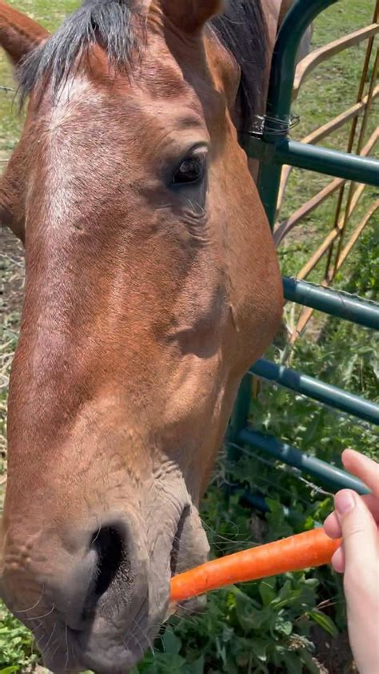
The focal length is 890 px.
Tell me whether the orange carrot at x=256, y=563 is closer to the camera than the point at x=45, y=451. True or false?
False
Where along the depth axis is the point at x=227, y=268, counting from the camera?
Around 69.3 centimeters
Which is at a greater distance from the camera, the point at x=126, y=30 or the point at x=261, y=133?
The point at x=261, y=133
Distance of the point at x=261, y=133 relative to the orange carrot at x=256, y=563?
Around 38.2 centimeters
